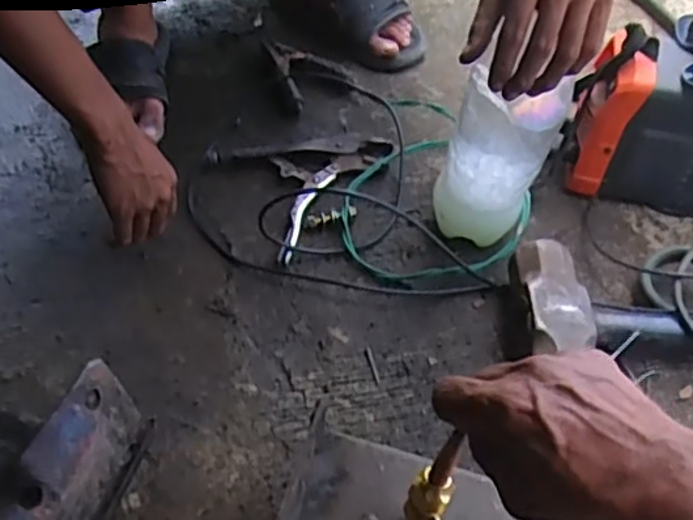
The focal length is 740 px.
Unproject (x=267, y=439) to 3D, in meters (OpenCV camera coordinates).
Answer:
(-0.068, 0.155, 0.638)

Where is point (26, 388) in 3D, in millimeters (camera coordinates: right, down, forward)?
(-286, 115, 662)

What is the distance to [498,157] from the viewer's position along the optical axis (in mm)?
673

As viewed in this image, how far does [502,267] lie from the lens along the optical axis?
747 millimetres

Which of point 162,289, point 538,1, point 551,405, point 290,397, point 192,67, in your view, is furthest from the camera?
point 192,67

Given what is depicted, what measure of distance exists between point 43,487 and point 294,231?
0.358 meters

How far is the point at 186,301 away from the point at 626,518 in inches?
19.09

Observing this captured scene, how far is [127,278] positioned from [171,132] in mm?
213

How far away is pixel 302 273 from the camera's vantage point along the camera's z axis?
2.469 feet

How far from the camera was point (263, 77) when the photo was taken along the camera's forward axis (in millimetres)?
925

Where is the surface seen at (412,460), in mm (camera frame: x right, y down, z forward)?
(48, 145, 533)

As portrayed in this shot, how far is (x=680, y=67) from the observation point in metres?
0.732

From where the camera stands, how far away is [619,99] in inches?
28.78

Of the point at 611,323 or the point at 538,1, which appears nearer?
the point at 538,1

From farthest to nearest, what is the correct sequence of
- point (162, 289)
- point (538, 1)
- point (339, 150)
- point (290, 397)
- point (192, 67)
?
point (192, 67) > point (339, 150) > point (162, 289) > point (290, 397) > point (538, 1)

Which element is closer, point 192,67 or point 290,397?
point 290,397

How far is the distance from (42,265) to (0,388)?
13.8cm

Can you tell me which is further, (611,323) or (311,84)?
(311,84)

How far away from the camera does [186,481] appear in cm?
61.6

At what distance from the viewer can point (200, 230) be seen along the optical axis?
0.778 metres

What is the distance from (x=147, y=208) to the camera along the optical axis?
26.86 inches

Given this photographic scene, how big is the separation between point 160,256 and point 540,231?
40.2 cm

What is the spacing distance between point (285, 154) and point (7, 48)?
13.26 inches
